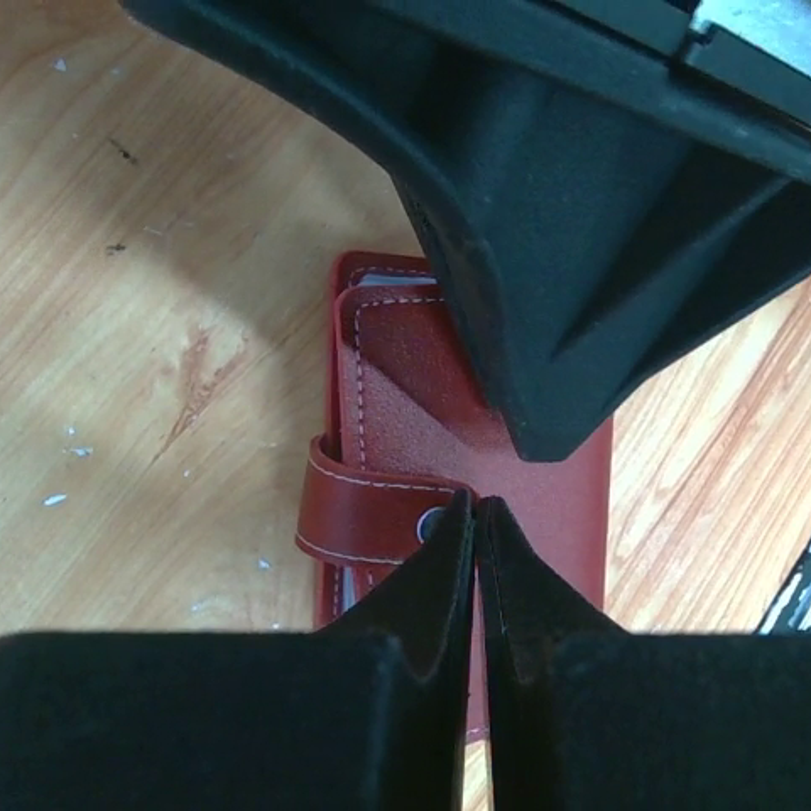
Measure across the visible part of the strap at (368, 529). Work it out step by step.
Real span ≈ 2.0 cm
Edges: (357, 564), (387, 474)
Span in pixels = √((387 - 357)² + (564 - 474)²) = 95 px
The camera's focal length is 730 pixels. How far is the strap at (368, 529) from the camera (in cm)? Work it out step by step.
Distance from the camera = focal length · real span / span in pixels = 730 · 2.0 / 95 = 15.4 cm
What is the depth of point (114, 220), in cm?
14.2
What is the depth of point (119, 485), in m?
0.15
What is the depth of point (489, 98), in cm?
7.6
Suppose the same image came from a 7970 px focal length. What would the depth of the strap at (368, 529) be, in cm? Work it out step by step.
Distance from the camera = focal length · real span / span in pixels = 7970 · 2.0 / 95 = 167.8 cm
